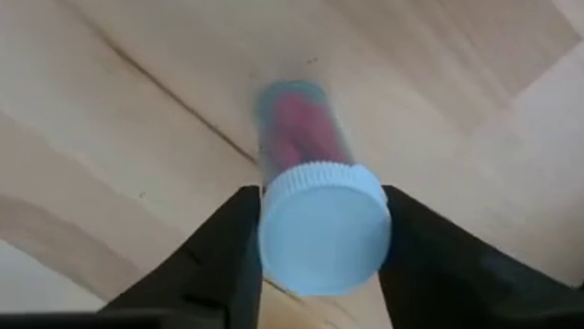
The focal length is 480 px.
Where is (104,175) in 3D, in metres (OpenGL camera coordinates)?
(-0.061, -0.003, -0.156)

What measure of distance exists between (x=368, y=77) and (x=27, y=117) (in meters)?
0.10

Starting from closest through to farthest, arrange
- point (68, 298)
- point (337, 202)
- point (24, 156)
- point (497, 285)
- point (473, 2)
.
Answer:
point (497, 285) → point (337, 202) → point (473, 2) → point (24, 156) → point (68, 298)

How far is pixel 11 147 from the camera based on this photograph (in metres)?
0.15

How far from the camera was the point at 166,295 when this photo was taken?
0.201 feet

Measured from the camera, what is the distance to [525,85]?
0.14 m

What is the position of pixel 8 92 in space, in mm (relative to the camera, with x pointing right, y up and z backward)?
(-86, 22, -141)

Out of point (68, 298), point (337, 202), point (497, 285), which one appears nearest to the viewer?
point (497, 285)

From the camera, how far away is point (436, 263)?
0.08 meters

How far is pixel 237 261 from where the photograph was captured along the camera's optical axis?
2.83 inches

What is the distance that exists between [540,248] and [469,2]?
9.2cm

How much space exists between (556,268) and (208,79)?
0.14m

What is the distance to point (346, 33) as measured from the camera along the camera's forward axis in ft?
0.44

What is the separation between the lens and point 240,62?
0.14 m

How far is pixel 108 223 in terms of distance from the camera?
16.5 centimetres

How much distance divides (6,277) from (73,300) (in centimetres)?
2.5

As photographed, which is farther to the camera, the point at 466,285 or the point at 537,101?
the point at 537,101

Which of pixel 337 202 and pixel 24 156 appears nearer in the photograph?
pixel 337 202

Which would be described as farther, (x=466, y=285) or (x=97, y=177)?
(x=97, y=177)

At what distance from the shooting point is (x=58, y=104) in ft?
0.47

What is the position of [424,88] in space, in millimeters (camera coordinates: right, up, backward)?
(39, 23, -141)

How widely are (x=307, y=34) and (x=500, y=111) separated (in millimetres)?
63
